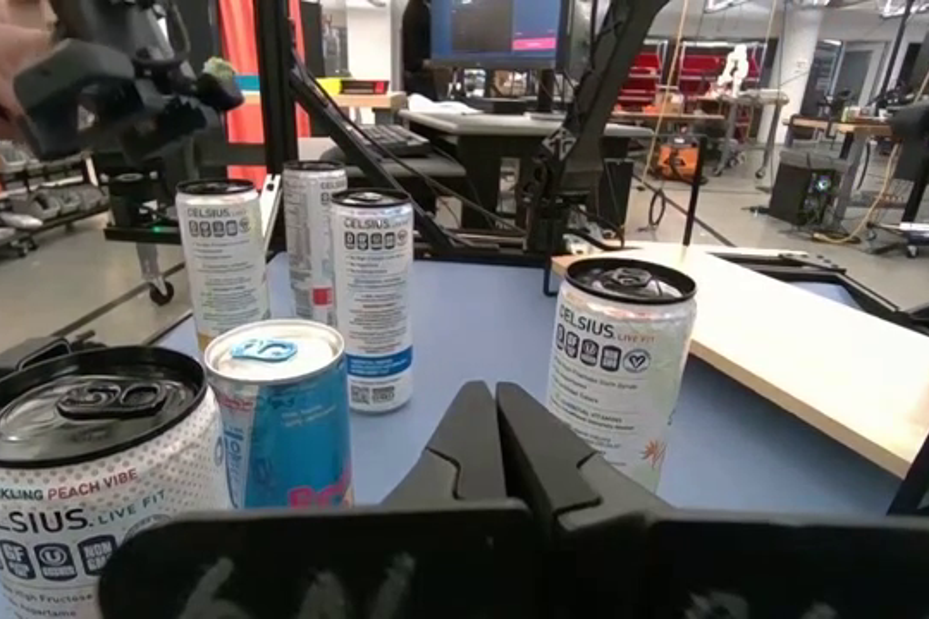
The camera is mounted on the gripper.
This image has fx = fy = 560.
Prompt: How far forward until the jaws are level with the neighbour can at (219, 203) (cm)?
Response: 30.3cm

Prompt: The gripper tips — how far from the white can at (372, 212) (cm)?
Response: 26.7cm

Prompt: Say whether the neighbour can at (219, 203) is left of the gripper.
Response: Yes

